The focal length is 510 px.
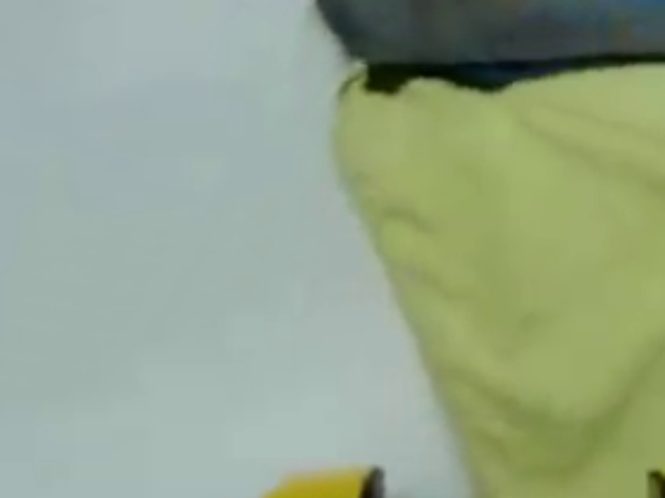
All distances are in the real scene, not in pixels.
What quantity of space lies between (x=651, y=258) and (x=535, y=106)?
105 millimetres

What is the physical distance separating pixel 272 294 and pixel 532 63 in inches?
7.61

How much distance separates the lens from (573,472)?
119 mm

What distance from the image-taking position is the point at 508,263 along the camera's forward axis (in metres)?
0.170

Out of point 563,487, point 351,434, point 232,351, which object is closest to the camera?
point 563,487

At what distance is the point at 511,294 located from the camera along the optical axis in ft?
0.531

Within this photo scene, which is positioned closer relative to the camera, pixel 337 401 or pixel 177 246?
pixel 337 401

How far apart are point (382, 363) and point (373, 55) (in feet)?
0.598

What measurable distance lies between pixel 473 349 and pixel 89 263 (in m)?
0.164

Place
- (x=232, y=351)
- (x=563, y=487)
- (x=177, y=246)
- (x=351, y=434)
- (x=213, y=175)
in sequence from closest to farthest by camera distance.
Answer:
(x=563, y=487) < (x=351, y=434) < (x=232, y=351) < (x=177, y=246) < (x=213, y=175)

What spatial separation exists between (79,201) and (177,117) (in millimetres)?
71

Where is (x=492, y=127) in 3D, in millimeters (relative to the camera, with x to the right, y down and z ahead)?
(71, -57, 221)

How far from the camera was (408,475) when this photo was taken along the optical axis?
130 millimetres

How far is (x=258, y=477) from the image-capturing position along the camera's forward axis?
0.449ft

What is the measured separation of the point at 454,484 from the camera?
12.6 cm

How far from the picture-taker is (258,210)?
0.685 feet

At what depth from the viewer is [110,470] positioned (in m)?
0.144

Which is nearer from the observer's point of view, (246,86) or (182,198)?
(182,198)

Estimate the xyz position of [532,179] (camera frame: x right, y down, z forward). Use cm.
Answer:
(8.1, -2.9, 19.6)

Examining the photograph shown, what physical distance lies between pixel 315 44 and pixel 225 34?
0.254 ft

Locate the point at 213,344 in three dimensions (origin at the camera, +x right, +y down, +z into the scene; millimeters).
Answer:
(-42, 31, 169)

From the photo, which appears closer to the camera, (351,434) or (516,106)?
(351,434)

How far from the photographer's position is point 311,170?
0.220 m
